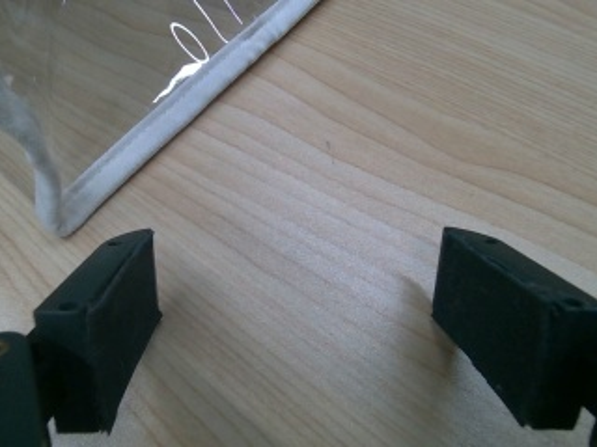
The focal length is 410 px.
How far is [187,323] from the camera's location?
0.10m

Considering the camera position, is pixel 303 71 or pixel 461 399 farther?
pixel 303 71

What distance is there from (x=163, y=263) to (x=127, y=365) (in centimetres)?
4.3

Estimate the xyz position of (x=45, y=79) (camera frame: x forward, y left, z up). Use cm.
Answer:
(14.0, 9.2, 5.3)

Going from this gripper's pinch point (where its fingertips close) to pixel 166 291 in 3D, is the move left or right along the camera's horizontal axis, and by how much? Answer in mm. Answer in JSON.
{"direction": "left", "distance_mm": 34}

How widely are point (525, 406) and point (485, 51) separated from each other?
0.14 m

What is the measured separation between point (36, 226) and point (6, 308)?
0.03 m

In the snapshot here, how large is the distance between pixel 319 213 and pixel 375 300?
0.03 metres

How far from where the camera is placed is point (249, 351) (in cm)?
10.1

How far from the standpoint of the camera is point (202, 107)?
13.7 centimetres

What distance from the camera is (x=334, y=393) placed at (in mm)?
99

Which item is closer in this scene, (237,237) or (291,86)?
(237,237)

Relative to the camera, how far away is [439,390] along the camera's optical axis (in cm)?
10.2

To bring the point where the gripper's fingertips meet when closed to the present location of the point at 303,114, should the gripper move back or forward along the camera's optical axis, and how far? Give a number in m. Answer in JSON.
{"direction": "forward", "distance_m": 0.030}

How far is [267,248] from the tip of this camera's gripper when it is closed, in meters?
0.008

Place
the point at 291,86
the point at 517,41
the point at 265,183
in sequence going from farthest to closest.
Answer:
the point at 517,41 → the point at 291,86 → the point at 265,183

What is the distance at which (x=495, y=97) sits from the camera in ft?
0.51

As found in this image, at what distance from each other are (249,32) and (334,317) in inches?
4.30

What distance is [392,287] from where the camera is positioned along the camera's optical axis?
0.11 meters

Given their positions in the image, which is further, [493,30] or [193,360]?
[493,30]

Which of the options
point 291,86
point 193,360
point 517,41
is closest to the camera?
point 193,360

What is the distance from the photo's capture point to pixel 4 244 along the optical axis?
10.8cm

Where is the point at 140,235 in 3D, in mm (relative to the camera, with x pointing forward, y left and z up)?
(82, 33, -3)

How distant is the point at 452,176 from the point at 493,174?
1.4 cm

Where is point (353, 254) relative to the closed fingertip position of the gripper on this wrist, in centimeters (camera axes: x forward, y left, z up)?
(0.5, -1.7, -0.2)

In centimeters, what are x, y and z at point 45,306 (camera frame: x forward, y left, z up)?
(5.7, 3.8, -1.2)

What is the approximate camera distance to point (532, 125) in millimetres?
150
